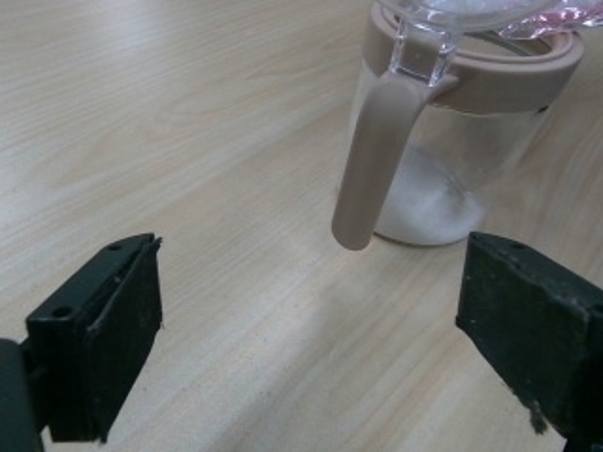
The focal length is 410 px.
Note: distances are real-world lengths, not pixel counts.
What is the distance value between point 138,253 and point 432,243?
6.01 inches

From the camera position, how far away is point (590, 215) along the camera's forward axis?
0.763ft

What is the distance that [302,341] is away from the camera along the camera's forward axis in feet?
0.539

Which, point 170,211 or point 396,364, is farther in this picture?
point 170,211

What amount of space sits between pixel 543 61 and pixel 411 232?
0.086 meters

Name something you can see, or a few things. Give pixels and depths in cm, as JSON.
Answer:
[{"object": "jar", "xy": [455, 132], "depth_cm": 15.7}]

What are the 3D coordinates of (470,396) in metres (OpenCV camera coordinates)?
(0.063, 0.064, 0.156)

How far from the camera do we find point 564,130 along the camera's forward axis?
0.957 feet

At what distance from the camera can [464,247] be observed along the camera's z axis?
208mm

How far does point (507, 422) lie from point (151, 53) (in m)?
0.329

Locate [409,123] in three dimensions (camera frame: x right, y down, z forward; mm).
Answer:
(34, -32, 131)

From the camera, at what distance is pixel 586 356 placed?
6.8cm

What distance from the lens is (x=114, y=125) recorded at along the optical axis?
248 millimetres

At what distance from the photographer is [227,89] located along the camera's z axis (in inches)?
11.39

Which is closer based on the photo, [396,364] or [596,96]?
[396,364]

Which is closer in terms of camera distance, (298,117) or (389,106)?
(389,106)

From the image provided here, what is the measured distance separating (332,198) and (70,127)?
0.167 m

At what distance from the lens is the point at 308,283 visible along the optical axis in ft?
0.603
